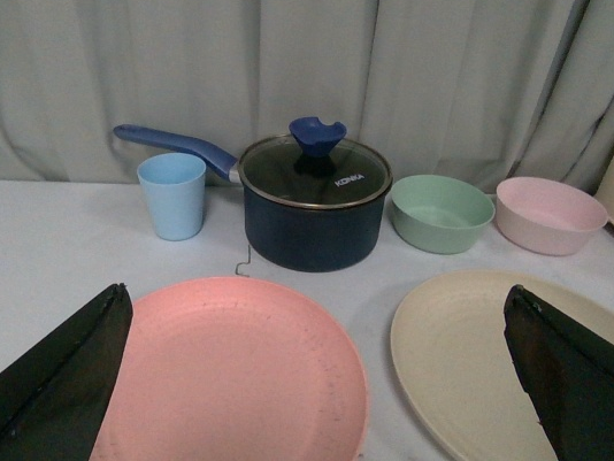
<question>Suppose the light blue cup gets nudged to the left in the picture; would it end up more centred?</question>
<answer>No</answer>
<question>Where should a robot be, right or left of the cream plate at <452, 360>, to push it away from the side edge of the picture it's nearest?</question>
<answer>Right</answer>
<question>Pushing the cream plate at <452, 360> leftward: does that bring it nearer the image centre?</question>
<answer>Yes</answer>
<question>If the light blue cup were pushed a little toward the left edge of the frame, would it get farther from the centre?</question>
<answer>Yes</answer>
